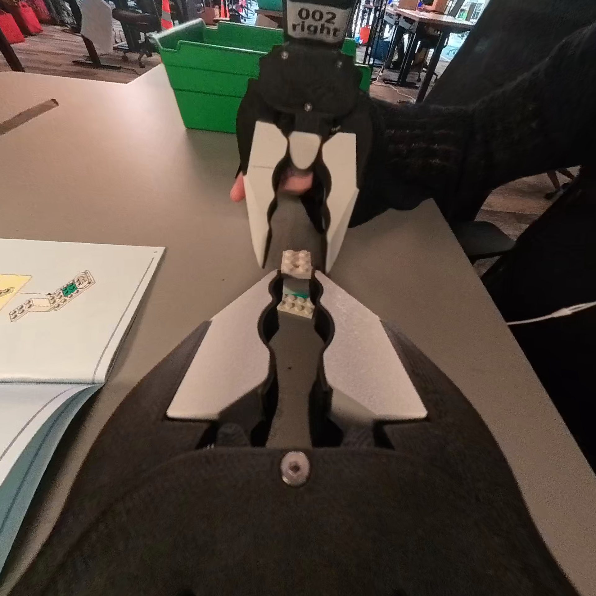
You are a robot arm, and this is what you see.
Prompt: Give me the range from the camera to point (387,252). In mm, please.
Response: 262 millimetres

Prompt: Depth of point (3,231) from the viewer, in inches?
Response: 9.0 inches

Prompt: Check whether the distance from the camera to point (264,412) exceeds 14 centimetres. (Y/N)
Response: N

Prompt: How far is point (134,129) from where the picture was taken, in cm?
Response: 38.1 centimetres

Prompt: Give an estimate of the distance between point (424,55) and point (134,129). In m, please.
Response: 5.544 metres

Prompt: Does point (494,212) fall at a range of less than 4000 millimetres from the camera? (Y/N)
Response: Y

